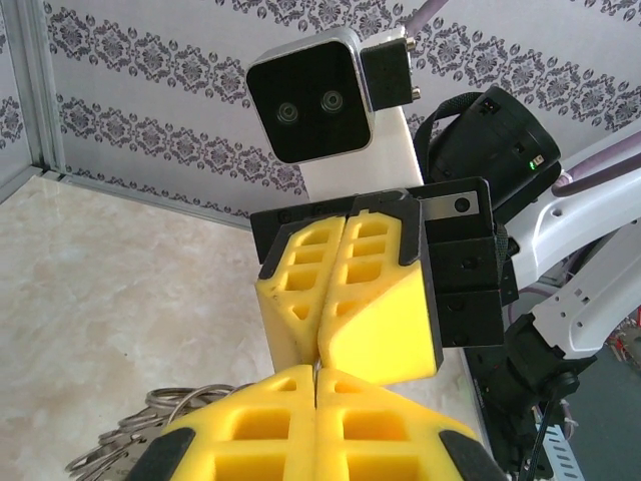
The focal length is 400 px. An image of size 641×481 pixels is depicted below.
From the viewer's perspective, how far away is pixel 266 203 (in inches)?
29.33

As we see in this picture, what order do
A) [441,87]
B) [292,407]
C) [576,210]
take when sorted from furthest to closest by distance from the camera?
1. [441,87]
2. [576,210]
3. [292,407]

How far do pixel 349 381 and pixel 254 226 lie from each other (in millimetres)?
107

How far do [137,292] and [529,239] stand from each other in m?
0.46

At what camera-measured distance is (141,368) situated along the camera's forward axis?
43.9cm

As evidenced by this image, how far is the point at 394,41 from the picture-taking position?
14.0 cm

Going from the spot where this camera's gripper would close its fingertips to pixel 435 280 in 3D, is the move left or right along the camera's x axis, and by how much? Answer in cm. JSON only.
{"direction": "right", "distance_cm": 4.9}

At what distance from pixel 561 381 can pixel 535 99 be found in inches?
16.16

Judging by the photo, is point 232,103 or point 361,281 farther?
point 232,103

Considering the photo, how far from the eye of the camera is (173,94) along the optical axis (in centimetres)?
62.8

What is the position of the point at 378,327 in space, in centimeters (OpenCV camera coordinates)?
(1.6, 2.1, 10.1)

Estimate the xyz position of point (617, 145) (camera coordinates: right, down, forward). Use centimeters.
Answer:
(21.3, -6.9, 27.3)

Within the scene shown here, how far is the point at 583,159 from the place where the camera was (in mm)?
281

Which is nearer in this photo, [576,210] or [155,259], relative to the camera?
[576,210]

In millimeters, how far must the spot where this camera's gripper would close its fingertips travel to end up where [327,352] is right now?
9

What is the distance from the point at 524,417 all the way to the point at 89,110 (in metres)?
0.80

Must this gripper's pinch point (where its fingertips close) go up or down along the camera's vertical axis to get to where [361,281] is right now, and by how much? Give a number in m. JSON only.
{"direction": "up", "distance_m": 0.023}

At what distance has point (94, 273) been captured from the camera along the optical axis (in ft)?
1.71

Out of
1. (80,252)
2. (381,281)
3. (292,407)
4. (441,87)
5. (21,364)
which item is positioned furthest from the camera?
(441,87)

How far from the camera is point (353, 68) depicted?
0.14 meters

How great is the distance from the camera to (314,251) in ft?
0.43

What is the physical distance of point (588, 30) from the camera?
0.54 metres

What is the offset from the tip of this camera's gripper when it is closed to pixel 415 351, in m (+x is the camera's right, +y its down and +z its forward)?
(0.027, -0.005, 0.014)

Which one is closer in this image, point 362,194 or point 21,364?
point 362,194

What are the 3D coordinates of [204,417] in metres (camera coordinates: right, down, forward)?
(-0.019, 0.030, 0.068)

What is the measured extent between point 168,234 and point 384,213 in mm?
535

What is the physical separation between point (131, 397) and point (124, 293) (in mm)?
148
